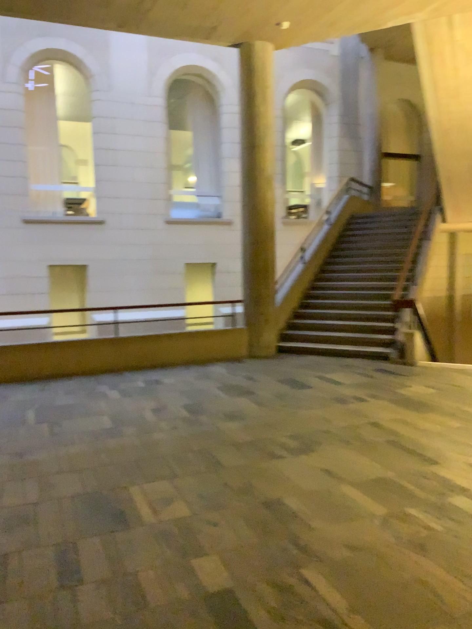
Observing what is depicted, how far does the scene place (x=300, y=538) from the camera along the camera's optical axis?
2908 mm

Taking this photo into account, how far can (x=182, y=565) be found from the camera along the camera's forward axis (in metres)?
2.67

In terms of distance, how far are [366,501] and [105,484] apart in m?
1.76

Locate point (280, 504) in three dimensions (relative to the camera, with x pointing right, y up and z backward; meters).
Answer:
(0.29, -1.24, -3.33)

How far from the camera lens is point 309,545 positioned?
9.29 ft

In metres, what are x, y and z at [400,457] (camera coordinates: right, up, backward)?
(1.28, -1.16, -4.07)

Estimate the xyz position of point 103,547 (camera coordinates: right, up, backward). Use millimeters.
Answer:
(-711, -1298, -2840)

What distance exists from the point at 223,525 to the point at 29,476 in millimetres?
1597

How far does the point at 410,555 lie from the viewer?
108 inches

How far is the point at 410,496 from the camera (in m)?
3.42

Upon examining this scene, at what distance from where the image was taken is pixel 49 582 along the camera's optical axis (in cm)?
255

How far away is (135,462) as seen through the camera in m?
4.05

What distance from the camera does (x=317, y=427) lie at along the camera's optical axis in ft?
15.6

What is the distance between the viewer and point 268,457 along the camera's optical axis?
4.12 m
